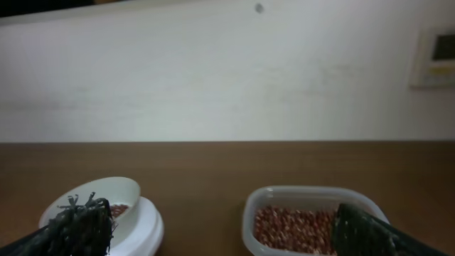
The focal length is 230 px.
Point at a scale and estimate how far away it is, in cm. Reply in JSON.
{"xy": [434, 70], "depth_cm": 50.5}
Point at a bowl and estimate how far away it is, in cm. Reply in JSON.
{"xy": [117, 188], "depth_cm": 36.7}
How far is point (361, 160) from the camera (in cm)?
51.2
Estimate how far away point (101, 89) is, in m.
0.68
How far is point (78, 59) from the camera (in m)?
0.66
